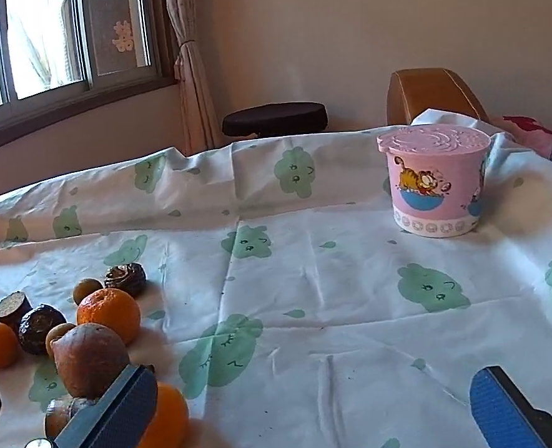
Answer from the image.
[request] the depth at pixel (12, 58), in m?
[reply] 1.3
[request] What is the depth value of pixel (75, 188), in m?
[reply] 0.4
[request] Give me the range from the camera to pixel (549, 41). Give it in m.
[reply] 1.8
